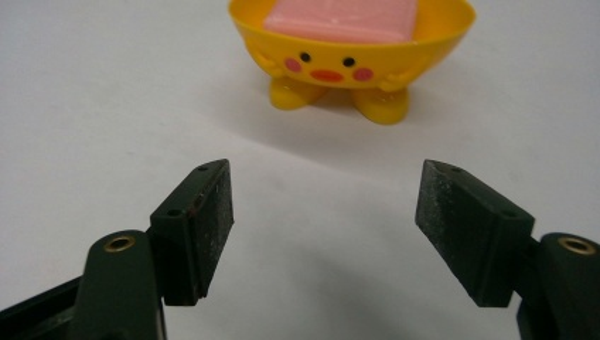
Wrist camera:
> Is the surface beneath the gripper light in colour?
Yes
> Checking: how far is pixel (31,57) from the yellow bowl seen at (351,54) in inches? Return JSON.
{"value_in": 11.1}
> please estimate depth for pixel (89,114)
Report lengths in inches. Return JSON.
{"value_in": 8.3}
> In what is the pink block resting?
In the yellow dish with a face
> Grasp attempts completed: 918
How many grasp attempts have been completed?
918 grasp attempts
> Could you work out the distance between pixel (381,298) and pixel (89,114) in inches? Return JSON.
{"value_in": 8.6}
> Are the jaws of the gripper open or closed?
Open
